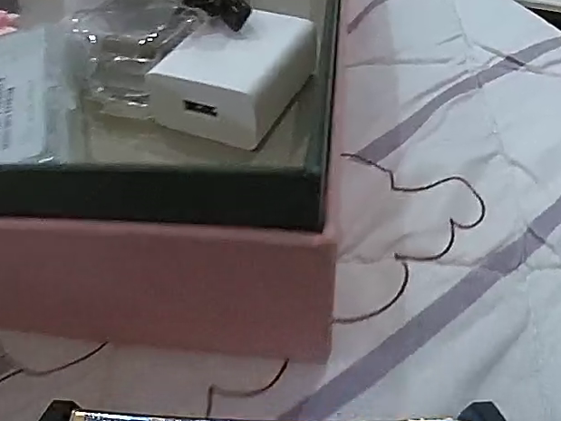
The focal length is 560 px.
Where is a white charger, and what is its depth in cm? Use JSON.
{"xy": [226, 87], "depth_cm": 16.0}
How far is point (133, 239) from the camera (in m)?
0.103
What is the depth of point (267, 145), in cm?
17.5
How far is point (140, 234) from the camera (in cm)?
10.1
